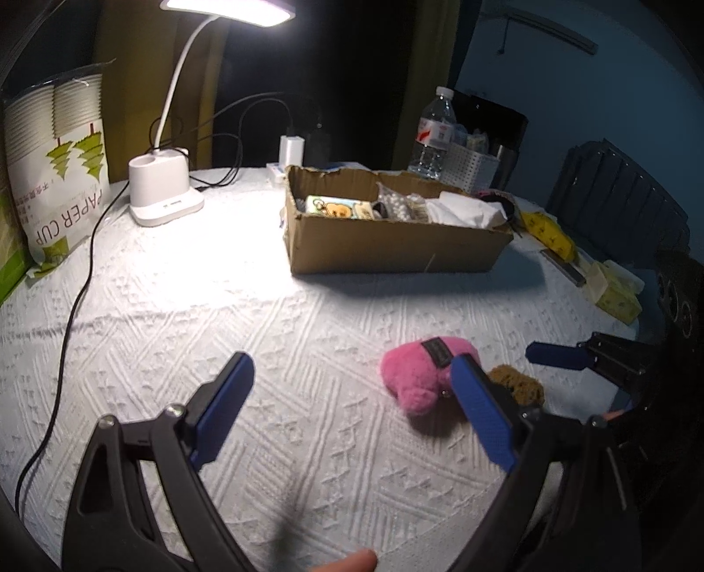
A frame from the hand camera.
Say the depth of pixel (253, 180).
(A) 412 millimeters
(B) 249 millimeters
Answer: (A)
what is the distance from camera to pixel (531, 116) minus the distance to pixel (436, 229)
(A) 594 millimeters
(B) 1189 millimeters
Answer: (B)
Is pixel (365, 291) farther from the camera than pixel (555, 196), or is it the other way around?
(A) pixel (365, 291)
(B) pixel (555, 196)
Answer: (B)
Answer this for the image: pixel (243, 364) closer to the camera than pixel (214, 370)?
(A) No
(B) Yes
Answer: (B)
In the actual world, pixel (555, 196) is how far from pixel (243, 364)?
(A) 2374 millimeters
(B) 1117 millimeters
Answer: (A)
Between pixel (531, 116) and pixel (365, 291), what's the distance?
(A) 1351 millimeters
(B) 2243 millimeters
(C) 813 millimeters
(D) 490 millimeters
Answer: (B)
